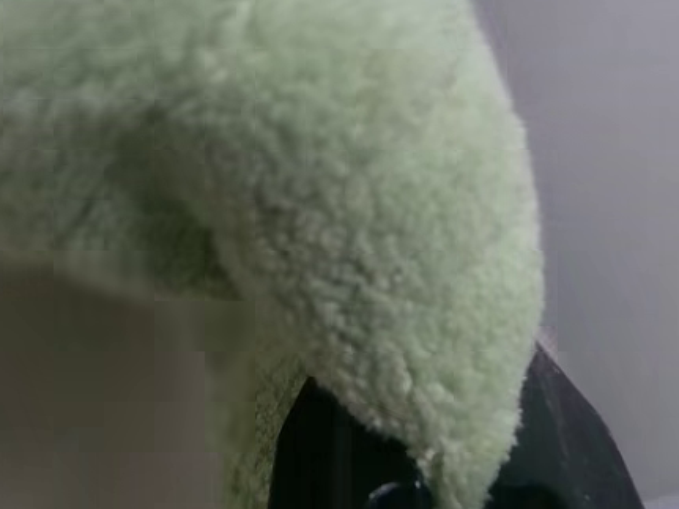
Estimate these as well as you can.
**Question:** What depth does the camera see pixel <493, 412> at in centimeters?
**Answer:** About 6.2 cm from the camera.

**Question:** Range to the terry cloth at <248, 163> in centimeters?
**Answer:** That's 5.3 cm.

**Question:** Quick one: depth of pixel <500, 182> in centimeters?
**Answer:** Its depth is about 6.1 cm.

**Question:** What's the depth to pixel <517, 267> in centimeters?
**Answer:** Pixel <517, 267> sits about 6.5 cm away.

**Question:** camera to pixel <244, 241> distance pls
[centimeters]
**Answer:** The depth is 5.6 cm.

**Question:** please estimate depth for pixel <435, 257>
[centimeters]
**Answer:** The camera is 5.8 cm from pixel <435, 257>.

**Question:** What distance separates pixel <503, 325> from the camera in centimeters?
**Answer:** That's 6.3 cm.

